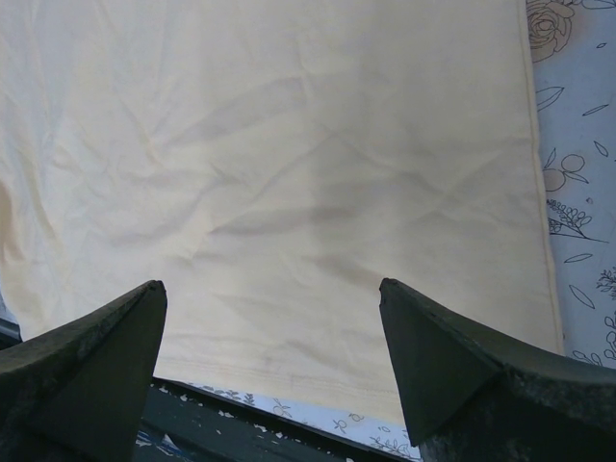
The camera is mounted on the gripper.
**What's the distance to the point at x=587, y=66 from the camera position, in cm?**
18.7 cm

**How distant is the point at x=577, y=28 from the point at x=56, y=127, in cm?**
39.0 cm

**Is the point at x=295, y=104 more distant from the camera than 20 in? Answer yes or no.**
no

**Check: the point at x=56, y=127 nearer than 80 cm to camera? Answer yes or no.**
yes

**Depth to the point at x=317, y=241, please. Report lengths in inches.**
10.3 in

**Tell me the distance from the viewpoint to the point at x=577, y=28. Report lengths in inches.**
7.3 in

